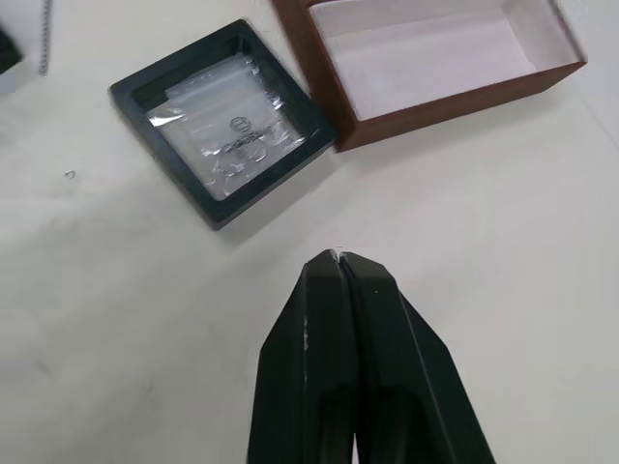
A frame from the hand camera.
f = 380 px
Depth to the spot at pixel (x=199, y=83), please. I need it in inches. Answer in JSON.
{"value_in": 6}
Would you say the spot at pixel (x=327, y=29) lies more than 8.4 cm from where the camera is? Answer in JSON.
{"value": true}
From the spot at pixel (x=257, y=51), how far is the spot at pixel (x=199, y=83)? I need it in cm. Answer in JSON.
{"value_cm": 3}
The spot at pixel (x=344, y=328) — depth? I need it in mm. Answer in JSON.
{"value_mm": 67}
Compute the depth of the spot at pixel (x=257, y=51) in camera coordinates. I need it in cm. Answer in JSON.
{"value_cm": 17}
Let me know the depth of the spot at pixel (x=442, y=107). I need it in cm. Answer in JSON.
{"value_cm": 18}
